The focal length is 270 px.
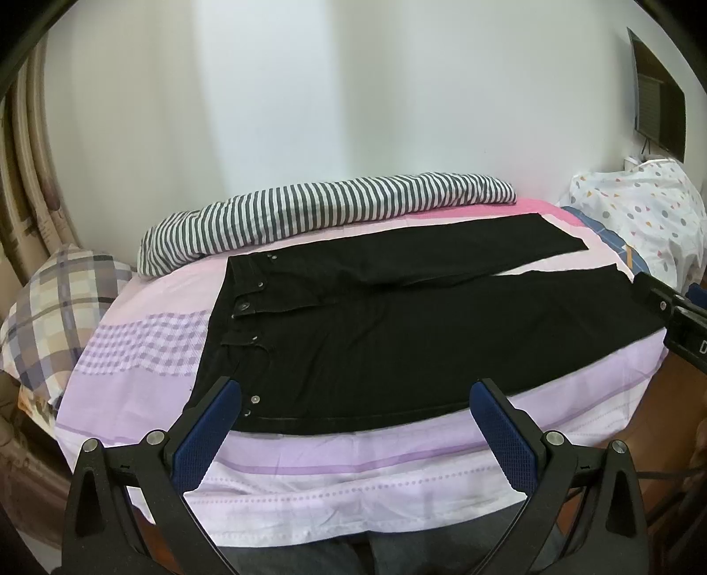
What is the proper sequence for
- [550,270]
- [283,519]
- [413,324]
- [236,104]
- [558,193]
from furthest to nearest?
[558,193], [236,104], [550,270], [413,324], [283,519]

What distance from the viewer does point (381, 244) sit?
0.463m

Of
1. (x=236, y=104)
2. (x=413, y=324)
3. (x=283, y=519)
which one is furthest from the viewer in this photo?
(x=236, y=104)

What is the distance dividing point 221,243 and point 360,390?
0.417m

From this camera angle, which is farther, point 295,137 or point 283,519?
point 295,137

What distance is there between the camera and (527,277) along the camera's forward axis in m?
0.356

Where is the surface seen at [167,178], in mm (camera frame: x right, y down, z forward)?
(-499, -328, 554)

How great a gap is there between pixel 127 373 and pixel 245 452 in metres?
0.239

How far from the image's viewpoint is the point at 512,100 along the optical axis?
518mm

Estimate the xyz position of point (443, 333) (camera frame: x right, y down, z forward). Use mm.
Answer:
(103, 38, 295)

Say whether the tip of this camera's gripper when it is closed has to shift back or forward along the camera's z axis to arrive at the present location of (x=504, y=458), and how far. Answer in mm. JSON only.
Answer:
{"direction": "back", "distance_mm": 62}

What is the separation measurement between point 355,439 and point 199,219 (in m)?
0.509

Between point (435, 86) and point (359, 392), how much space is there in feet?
2.315

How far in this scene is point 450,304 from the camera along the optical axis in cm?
32.9

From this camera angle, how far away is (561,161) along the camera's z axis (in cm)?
63.6

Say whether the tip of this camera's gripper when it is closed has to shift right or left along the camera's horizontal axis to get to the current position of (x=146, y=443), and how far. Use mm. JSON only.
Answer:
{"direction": "left", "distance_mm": 61}

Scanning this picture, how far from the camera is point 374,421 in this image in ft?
0.728

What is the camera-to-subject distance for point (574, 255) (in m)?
0.396

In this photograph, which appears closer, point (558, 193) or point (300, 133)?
point (300, 133)

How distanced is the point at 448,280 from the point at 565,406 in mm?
229

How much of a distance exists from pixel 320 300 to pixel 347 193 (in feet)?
0.932

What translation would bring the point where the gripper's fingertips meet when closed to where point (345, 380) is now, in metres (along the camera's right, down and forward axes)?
(-0.007, 0.045, 0.127)

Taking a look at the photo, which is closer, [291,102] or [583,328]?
[583,328]

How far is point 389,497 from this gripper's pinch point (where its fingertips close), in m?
0.122

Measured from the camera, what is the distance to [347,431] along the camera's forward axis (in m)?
0.218

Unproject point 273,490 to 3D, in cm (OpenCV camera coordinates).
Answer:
(-6.7, 16.3, 18.2)

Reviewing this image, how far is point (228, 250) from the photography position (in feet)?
1.684
